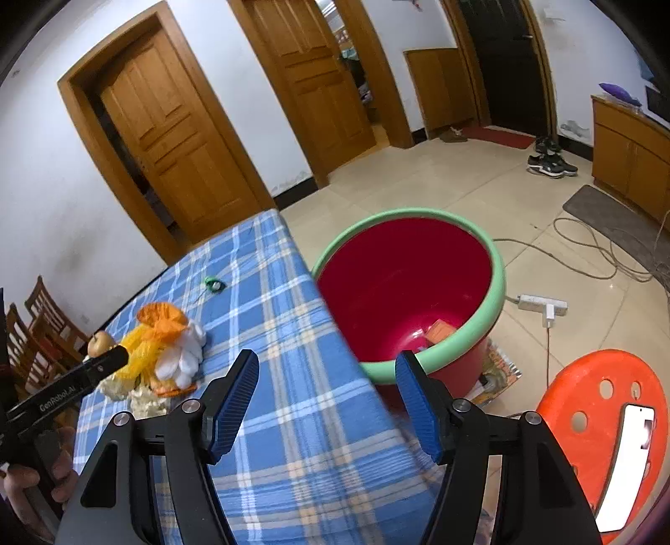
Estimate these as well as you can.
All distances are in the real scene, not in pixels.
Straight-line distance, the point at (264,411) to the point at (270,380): 30 mm.
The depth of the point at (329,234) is 1430 mm.
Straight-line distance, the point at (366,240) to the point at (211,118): 1838 mm.
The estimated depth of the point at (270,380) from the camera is 218 mm.
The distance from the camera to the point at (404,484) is 122 mm.
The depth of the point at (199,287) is 389 mm.
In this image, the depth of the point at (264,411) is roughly 198 mm.
